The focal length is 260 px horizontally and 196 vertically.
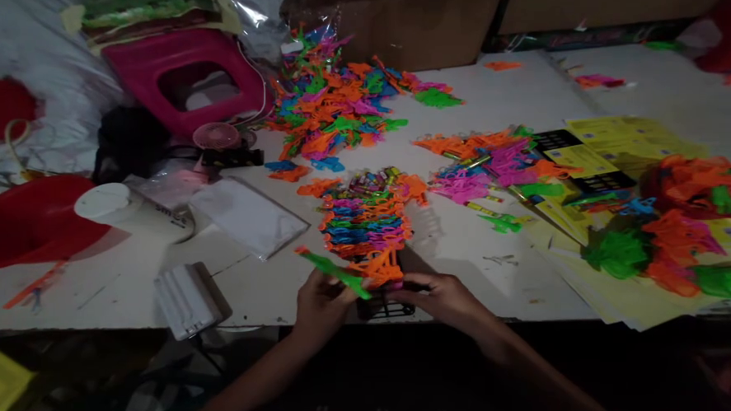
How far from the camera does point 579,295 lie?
14.99 inches

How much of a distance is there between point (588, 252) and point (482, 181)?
220 millimetres

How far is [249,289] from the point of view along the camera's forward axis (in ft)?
1.39

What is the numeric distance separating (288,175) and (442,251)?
37.9 centimetres

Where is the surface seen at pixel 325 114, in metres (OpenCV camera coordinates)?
(-0.095, -0.281, 0.630)

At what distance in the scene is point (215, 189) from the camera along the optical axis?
0.55m

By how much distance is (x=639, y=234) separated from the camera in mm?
421

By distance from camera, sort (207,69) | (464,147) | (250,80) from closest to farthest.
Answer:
1. (464,147)
2. (250,80)
3. (207,69)

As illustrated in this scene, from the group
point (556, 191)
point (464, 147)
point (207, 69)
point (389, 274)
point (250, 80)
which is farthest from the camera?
point (207, 69)

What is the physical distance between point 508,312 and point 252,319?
388mm

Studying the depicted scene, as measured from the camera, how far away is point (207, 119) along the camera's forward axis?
641mm

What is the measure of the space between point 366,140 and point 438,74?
14.64 inches

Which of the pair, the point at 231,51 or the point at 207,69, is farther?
the point at 207,69

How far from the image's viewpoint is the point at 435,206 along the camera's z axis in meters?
0.50

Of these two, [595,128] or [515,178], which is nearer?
[515,178]

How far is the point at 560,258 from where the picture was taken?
1.381ft

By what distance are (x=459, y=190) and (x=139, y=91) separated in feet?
2.39

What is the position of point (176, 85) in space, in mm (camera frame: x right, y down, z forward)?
(-640, -538, 884)

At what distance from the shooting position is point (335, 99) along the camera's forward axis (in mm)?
633

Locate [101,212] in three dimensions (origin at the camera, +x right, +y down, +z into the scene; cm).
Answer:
(-38.8, 1.4, 36.1)

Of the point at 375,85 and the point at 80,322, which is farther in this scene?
the point at 375,85

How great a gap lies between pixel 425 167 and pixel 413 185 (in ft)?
0.27

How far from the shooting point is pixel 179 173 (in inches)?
21.15
